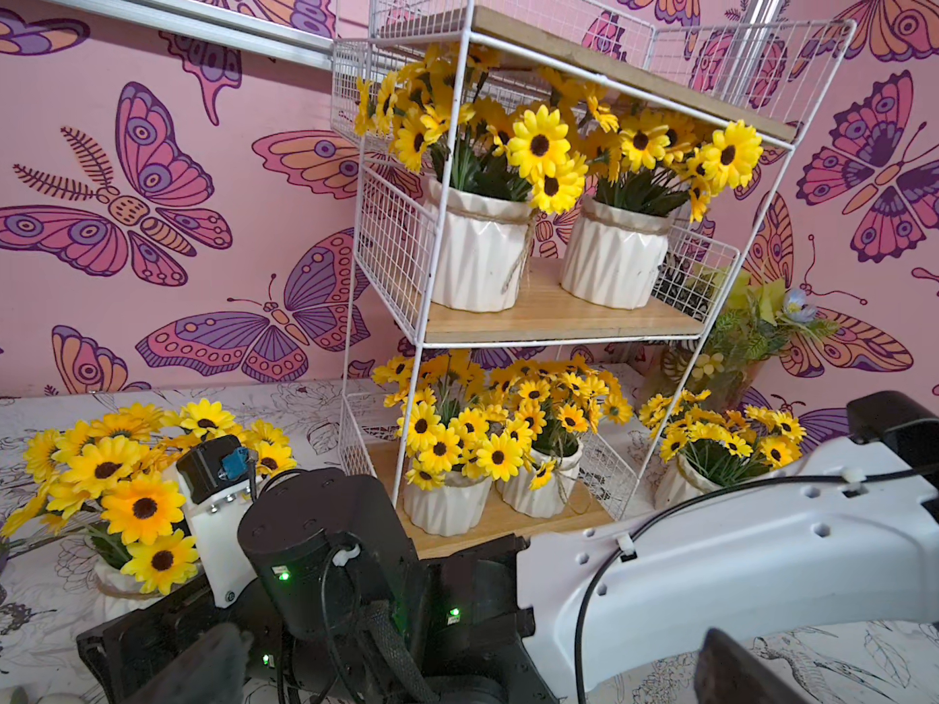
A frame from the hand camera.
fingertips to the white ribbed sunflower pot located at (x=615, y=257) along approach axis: 0.357 m.
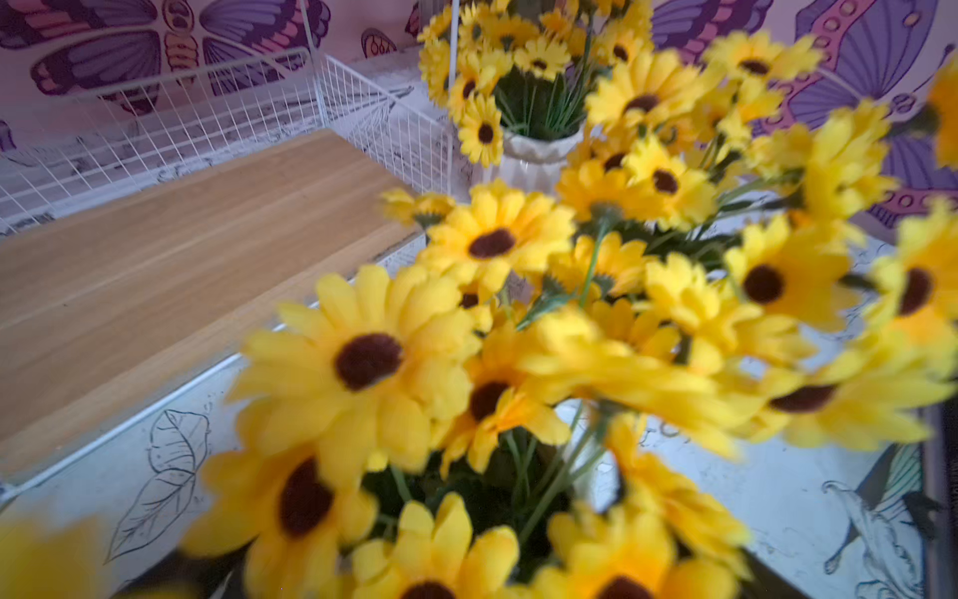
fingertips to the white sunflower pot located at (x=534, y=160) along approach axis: 0.215 m.
